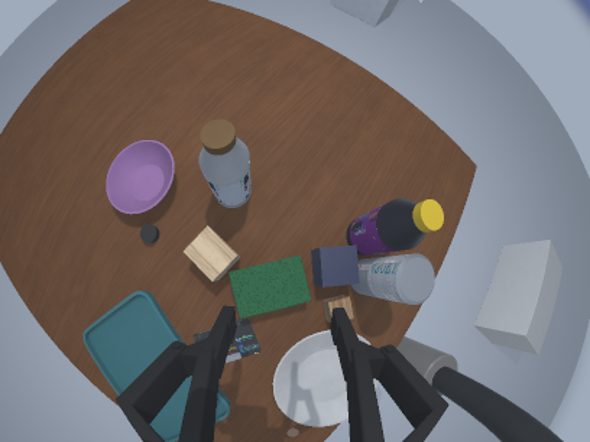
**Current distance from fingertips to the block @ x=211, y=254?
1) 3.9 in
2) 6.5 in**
2) 6.5 in

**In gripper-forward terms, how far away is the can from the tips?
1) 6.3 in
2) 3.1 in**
2) 3.1 in

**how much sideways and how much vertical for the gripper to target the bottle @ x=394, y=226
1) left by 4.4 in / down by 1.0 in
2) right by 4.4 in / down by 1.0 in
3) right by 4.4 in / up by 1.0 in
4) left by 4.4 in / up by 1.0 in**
3) right by 4.4 in / up by 1.0 in

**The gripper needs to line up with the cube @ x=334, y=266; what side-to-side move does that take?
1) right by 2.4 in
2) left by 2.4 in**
1) right by 2.4 in

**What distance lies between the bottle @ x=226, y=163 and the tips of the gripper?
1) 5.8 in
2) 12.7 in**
1) 5.8 in

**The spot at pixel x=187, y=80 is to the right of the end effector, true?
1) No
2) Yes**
1) No

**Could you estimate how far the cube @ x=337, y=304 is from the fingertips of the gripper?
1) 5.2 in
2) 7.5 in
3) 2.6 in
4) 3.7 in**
2) 7.5 in

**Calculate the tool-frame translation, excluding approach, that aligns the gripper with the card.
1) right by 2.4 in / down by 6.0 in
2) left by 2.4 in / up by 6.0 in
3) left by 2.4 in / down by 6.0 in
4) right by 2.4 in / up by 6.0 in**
3) left by 2.4 in / down by 6.0 in

